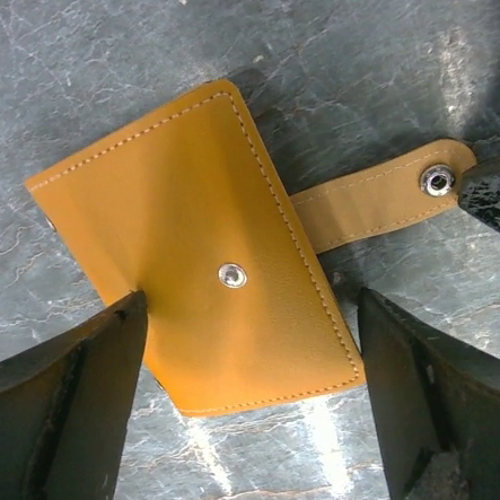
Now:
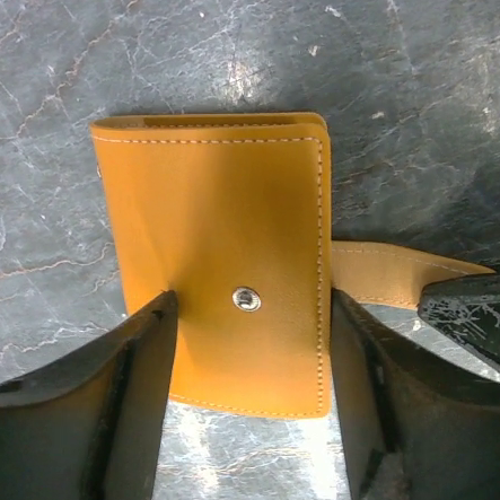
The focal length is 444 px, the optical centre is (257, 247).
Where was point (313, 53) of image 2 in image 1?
[183, 2]
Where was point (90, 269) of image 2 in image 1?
[8, 257]
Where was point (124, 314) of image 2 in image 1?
[50, 301]
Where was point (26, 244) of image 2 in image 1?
out of view
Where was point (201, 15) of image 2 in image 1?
out of view
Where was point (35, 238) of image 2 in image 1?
out of view
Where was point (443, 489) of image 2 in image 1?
on the gripper
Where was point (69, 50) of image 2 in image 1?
out of view
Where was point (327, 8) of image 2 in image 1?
out of view
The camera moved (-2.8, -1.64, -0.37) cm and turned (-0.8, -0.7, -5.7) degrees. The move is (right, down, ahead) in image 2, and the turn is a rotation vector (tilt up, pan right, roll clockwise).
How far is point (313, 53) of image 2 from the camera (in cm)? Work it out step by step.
In image 1: (183, 2)
Lens distortion: small
Corrected for the turn = (183, 2) rotated by (0.8, 0.7, 5.7) degrees = (213, -12)
Shift in x = 213 − 313 = -100 px
Pixels from centre = 213 − 257 = -44 px
Depth = (focal length × move right − pixels from centre × move ahead) ÷ shift = (444 × (-2.8) − (-44) × (-0.37)) ÷ (-100) = (-1243.2 − 16.28) ÷ (-100) = -1259.48 ÷ (-100) = 12.6 cm
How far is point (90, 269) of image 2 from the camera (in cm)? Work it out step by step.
In image 1: (8, 257)
Lens distortion: small
Corrected for the turn = (8, 257) rotated by (0.8, 0.7, 5.7) degrees = (16, 226)
Shift in x = 16 − 90 = -74 px
Pixels from centre = 16 − 257 = -241 px
Depth = (focal length × move right − pixels from centre × move ahead) ÷ shift = (444 × (-2.8) − (-241) × (-0.37)) ÷ (-74) = (-1243.2 − 89.17) ÷ (-74) = -1332.37 ÷ (-74) = 18.0 cm
